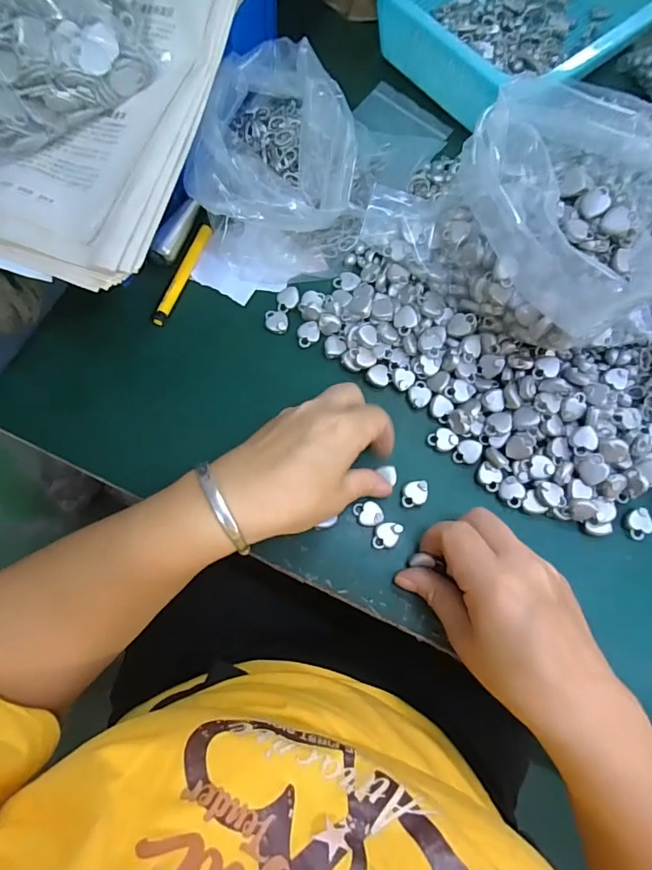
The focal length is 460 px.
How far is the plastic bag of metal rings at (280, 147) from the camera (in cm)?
33.4
